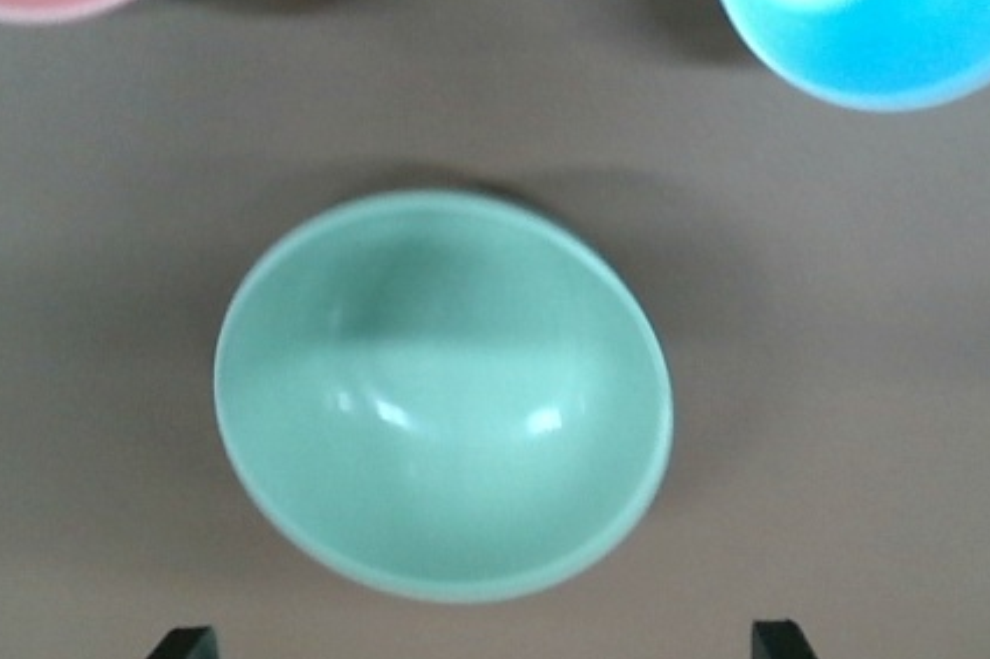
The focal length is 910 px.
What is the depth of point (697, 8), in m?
0.273
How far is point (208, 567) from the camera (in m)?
0.373
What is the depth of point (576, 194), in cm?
29.9
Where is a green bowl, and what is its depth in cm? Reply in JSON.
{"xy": [446, 390], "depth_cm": 31.6}
